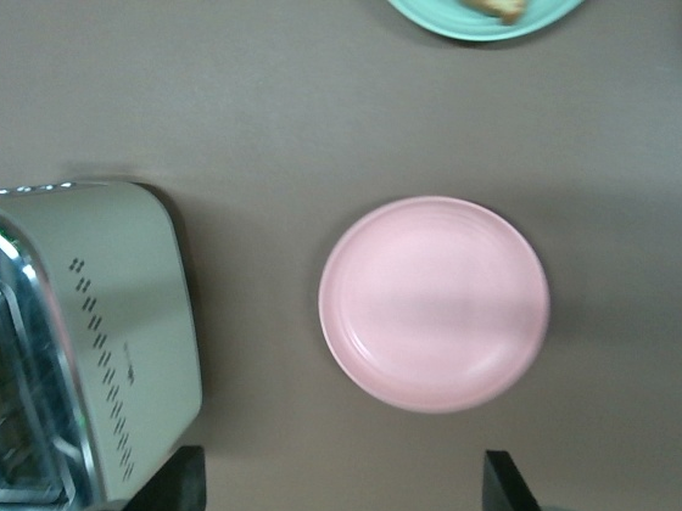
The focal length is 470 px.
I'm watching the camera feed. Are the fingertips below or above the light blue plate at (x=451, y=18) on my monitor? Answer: below
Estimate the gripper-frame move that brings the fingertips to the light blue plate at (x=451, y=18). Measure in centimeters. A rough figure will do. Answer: right 7, then up 26, then forward 22
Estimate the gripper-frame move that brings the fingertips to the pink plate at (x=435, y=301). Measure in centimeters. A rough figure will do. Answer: right 6, then up 4, then forward 27
